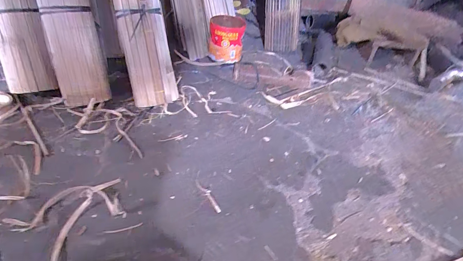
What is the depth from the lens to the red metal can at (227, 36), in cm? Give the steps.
Edge pixels: (227, 15), (227, 63)
Actual span across the line of sight ≈ 21.1 cm
Span in pixels = 63 - 15 = 48 px
Focal length ≈ 280 px
Depth = focal length · actual span / span in pixels = 280 · 21.1 / 48 = 123.1 cm
